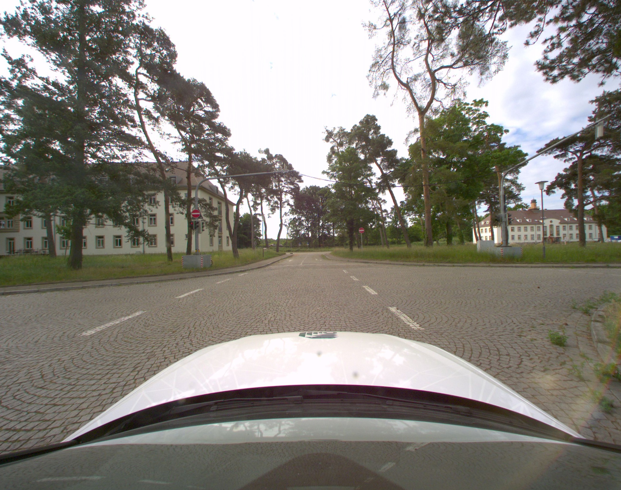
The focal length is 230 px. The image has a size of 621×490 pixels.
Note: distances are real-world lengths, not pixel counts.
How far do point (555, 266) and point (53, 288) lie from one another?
2579 centimetres

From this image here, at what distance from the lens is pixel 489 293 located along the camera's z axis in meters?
6.76

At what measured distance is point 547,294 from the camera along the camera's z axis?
653 centimetres

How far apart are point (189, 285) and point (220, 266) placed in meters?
7.55

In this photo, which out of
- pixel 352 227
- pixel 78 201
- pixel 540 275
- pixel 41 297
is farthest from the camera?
pixel 352 227

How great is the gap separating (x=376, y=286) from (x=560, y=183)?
32.2 m

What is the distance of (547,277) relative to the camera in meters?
9.43

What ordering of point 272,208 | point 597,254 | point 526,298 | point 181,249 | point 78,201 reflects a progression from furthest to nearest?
point 272,208 > point 181,249 > point 597,254 > point 78,201 > point 526,298

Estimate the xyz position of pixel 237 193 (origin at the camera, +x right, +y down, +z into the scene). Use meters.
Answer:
(-6.57, -4.18, 19.79)

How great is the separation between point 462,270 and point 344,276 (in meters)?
6.93

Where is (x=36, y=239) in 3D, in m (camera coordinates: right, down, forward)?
(-46.96, -0.64, 39.20)

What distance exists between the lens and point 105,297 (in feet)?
25.0

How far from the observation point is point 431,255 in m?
18.8

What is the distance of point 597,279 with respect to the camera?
28.9 ft

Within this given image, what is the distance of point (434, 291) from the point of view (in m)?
7.25

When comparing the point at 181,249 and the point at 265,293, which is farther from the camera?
the point at 181,249

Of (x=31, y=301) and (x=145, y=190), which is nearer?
(x=31, y=301)

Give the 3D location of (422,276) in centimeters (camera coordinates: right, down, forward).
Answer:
(487, 149, 1055)

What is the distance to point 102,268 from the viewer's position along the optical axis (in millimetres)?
14978

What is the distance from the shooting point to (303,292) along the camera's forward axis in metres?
7.60

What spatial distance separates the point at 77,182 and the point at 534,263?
28.6 m

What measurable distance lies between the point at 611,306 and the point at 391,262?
14.9m
